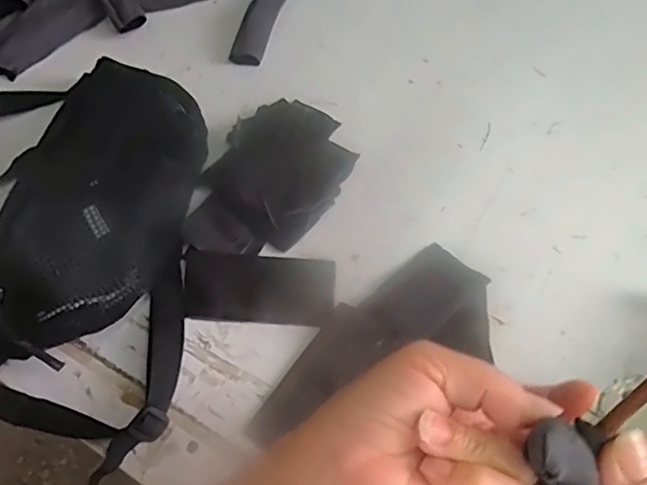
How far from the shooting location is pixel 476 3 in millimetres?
636

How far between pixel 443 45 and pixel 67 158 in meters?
0.371

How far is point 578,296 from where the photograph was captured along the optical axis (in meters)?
0.457

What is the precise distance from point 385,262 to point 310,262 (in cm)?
5.9

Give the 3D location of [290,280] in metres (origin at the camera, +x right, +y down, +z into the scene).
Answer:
(-0.026, 0.030, 0.475)

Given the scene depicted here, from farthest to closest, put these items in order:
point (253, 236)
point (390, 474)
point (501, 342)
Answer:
point (253, 236) > point (501, 342) > point (390, 474)

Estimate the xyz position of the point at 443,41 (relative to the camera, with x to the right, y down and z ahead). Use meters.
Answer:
(0.119, -0.200, 0.606)

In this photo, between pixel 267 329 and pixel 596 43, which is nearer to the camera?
pixel 267 329

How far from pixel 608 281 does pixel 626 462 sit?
0.895ft

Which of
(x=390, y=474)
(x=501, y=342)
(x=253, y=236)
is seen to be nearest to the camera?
(x=390, y=474)

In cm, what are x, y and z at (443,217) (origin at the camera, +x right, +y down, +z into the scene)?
(9.8, -2.0, 49.8)

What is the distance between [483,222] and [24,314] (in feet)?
1.156

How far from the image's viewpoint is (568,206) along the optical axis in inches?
19.59

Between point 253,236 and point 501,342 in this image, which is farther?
point 253,236

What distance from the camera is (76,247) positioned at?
41.3 cm

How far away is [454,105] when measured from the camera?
1.844ft

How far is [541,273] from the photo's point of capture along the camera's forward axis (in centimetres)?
46.7

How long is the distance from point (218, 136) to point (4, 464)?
38.23 inches

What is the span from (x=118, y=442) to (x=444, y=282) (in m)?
0.255

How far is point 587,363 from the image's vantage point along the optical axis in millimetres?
431

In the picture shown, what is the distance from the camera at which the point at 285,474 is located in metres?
0.228

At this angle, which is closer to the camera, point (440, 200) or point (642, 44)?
point (440, 200)

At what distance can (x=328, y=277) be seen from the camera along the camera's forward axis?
47.2 cm
